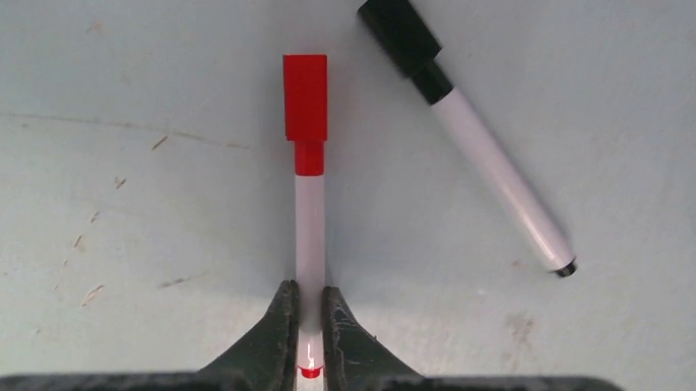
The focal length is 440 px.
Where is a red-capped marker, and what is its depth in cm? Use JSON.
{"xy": [304, 66], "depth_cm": 11.6}
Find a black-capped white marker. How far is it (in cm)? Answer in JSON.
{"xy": [394, 35], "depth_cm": 11.7}
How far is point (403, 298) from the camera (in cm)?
15.2
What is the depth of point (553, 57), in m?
0.128
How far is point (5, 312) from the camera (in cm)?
15.8
